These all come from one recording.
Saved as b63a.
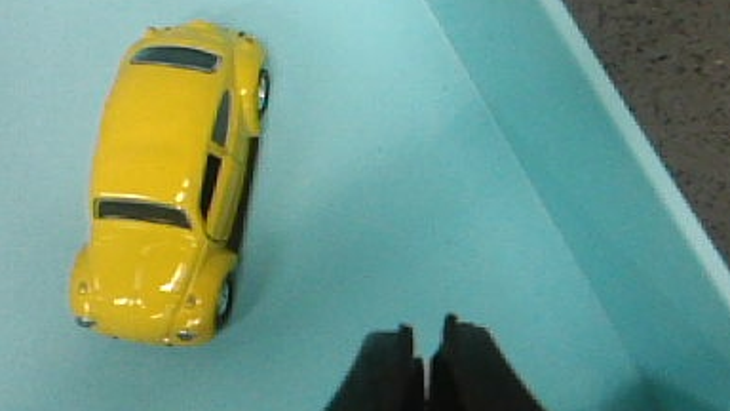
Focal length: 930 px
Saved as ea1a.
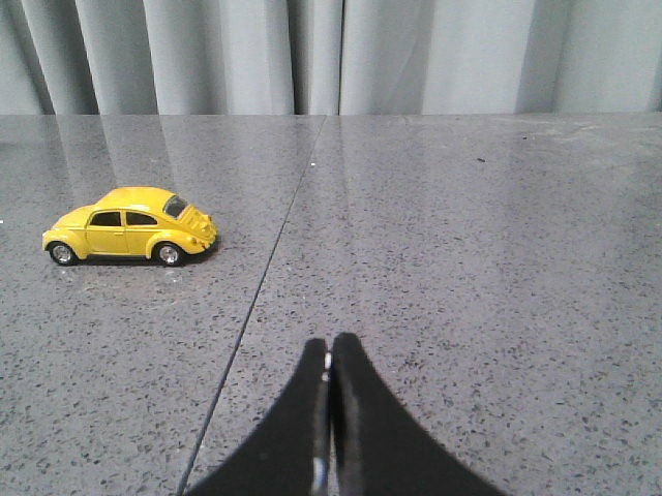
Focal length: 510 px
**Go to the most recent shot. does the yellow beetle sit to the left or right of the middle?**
Left.

